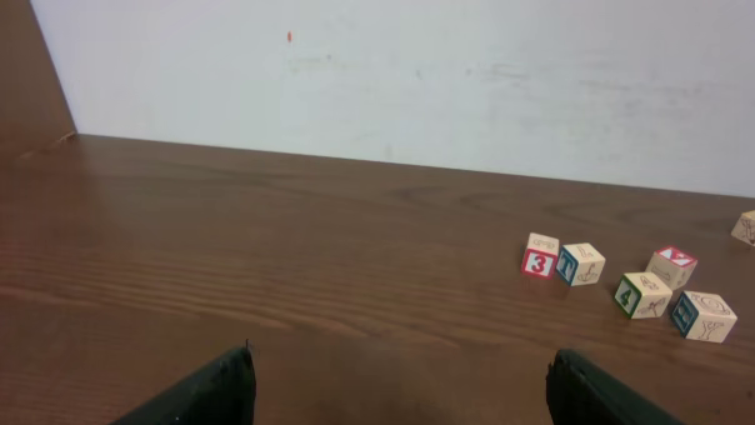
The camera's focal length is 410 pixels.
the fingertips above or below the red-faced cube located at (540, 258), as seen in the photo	Below.
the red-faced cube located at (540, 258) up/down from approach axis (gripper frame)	13 cm down.
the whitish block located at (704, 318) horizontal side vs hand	Right.
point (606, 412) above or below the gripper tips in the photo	Below.
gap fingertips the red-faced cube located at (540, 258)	32 cm.
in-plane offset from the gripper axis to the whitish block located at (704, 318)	25 cm right, 14 cm down.
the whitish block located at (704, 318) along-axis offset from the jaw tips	19 cm.
